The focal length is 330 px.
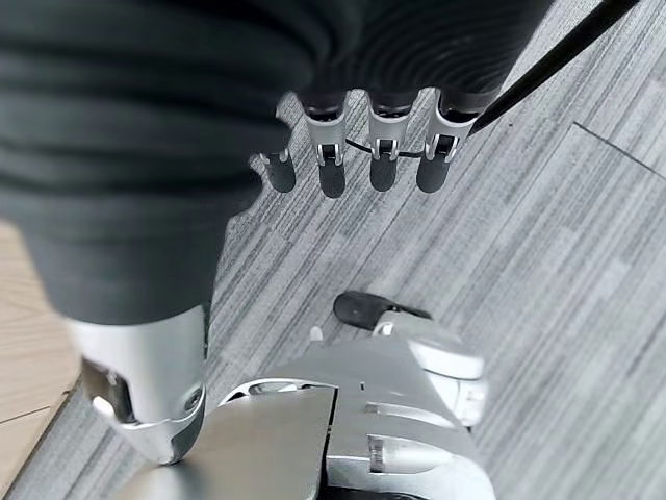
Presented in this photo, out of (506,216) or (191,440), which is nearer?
(191,440)

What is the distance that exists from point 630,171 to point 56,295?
73.2 cm

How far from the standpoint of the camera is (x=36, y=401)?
501 millimetres

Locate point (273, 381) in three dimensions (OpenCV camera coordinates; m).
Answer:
(-0.023, 0.060, 0.170)

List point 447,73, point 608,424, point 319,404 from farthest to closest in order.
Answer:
point 608,424 → point 319,404 → point 447,73

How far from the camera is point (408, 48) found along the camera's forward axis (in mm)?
71

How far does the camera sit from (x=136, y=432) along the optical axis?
0.080 meters

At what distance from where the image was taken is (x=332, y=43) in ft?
0.209

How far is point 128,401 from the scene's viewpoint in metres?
0.073

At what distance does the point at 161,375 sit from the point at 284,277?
0.493 meters

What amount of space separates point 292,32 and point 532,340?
0.612 meters

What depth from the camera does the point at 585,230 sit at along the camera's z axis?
0.526m

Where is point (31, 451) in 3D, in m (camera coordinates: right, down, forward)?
(-0.509, 0.333, 0.577)

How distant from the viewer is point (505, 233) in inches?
21.08

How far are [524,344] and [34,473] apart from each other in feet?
2.886

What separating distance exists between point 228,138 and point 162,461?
92 mm

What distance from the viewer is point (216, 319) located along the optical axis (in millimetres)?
574

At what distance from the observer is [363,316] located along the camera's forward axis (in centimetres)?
53.9

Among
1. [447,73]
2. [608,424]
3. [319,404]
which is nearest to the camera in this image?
[447,73]

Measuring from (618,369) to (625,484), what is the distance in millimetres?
186

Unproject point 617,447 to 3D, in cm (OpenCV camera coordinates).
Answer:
(48.1, 29.2, 51.7)

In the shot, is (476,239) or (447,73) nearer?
(447,73)

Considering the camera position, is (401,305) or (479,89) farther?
(401,305)
